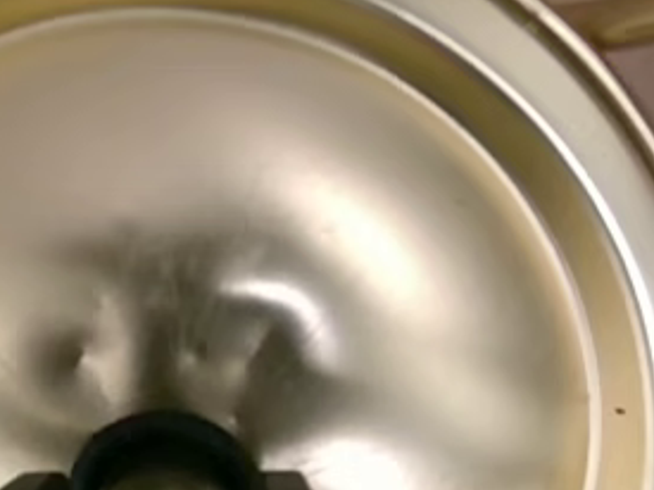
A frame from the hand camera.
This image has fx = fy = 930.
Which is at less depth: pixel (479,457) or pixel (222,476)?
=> Pixel (222,476).
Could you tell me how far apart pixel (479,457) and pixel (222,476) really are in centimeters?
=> Around 4.3 cm.
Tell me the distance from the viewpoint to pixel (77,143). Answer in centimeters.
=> Around 13.1 cm.
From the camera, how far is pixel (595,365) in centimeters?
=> Around 13.9 cm.
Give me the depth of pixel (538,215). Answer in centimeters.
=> Around 13.1 cm.
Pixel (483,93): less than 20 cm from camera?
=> Yes.
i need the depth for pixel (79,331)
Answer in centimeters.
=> Around 13.7 cm.
